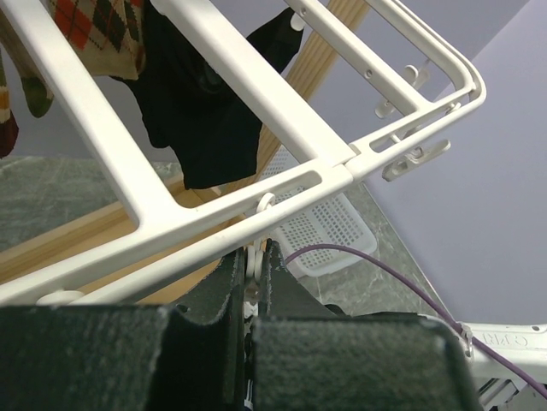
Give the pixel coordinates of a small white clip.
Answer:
(254,268)

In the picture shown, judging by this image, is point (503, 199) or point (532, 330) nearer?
point (532, 330)

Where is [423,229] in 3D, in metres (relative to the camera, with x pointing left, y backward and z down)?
(-0.475, -1.047, 0.070)

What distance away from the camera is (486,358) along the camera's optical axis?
1.217 feet

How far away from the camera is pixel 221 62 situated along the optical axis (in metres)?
0.195

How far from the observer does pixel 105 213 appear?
559 mm

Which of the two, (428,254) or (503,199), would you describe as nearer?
(503,199)

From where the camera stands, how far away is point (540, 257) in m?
0.816

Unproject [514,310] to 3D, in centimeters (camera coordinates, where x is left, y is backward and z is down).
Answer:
(-63.1, -86.1, 26.7)

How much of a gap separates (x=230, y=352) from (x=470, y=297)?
3.532 ft

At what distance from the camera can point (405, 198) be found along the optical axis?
43.04 inches

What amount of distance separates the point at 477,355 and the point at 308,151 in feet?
1.172

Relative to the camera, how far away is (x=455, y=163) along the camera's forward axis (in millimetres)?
966

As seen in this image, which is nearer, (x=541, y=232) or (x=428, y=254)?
(x=541, y=232)

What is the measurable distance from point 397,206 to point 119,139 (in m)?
1.097

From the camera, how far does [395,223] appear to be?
3.683 ft

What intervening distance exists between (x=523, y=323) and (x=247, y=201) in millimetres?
1011

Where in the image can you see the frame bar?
(214, 232)

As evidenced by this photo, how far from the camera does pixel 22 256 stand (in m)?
0.464
